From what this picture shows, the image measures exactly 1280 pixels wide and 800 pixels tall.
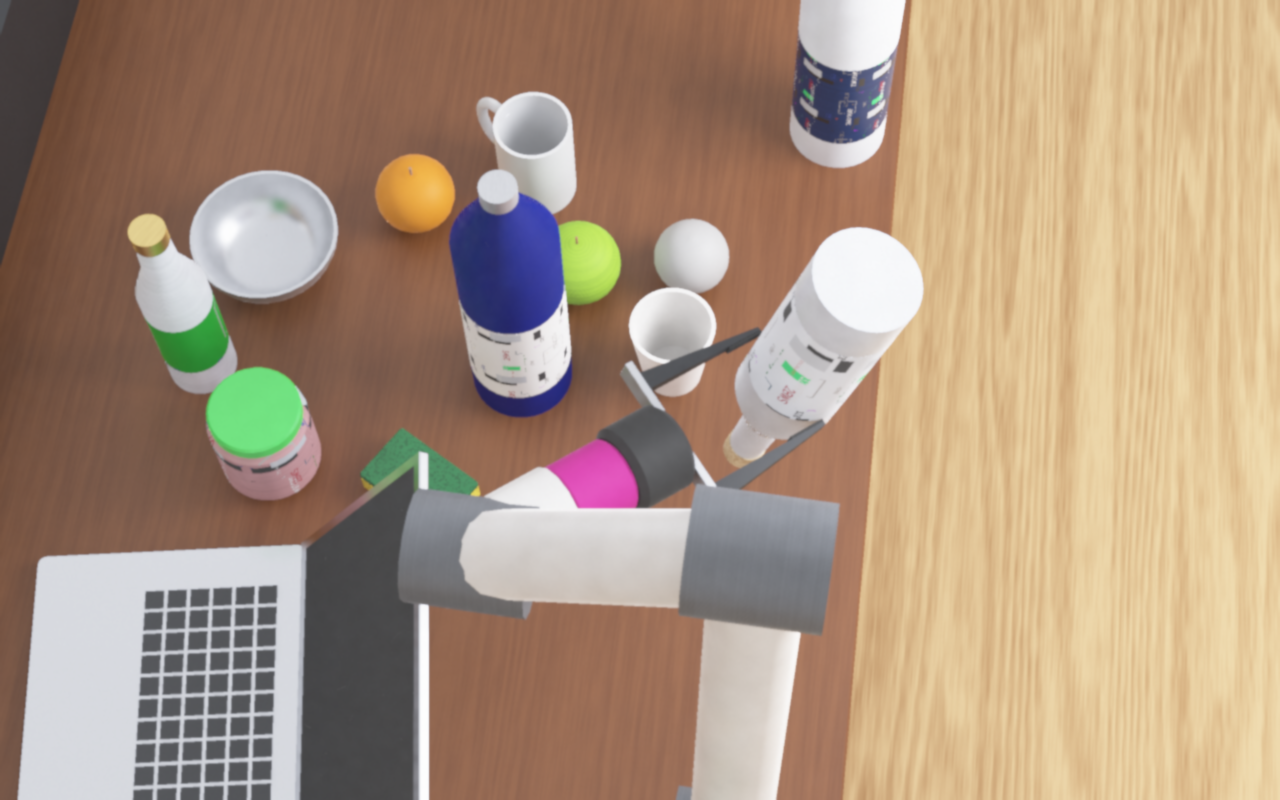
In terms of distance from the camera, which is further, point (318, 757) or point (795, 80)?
point (795, 80)

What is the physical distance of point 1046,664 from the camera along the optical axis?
254.8 centimetres

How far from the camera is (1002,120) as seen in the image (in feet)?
9.48

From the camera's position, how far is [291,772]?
173.9 cm

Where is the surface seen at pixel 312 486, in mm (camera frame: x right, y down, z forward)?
(-284, 75, 1864)

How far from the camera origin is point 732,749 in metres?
1.38

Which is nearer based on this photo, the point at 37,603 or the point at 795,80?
the point at 37,603

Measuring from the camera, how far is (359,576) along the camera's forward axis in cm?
171.6

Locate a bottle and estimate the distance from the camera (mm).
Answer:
(823, 338), 1419 mm

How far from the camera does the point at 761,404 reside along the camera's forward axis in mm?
1531

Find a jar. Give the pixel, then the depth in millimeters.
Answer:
(263, 434), 1779 millimeters

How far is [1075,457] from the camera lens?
2.67m

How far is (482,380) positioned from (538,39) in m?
0.40

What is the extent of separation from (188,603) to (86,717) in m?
0.12

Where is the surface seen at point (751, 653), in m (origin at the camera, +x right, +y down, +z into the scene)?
(0.066, 0.150, 1.271)

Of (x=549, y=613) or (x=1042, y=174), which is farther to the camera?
(x=1042, y=174)

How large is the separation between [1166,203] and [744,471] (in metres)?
1.50

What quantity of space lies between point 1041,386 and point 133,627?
132.0cm

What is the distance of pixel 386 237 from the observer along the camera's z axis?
197.4cm
